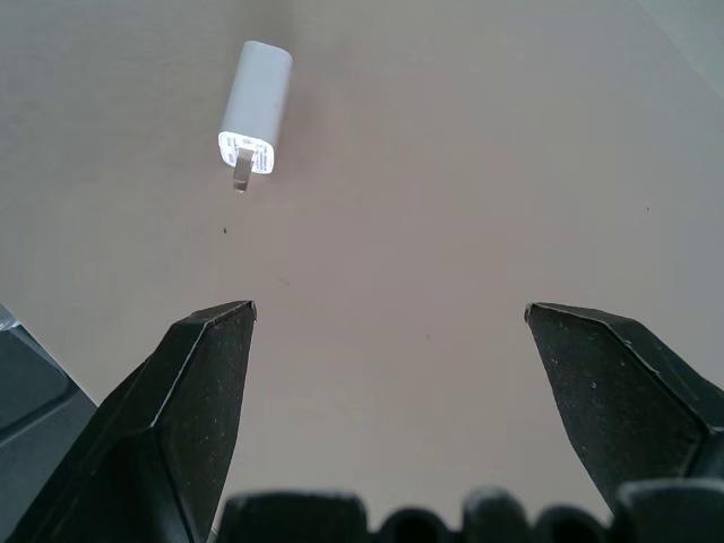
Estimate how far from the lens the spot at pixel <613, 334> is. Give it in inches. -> 2.9 in
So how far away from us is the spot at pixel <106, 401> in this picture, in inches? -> 2.5 in
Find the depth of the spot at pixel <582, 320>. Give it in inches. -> 3.2 in
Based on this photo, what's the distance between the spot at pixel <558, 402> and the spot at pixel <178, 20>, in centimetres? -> 23.9 cm
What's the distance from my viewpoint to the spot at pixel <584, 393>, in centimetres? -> 8.2 cm
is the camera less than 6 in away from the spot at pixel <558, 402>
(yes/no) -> yes
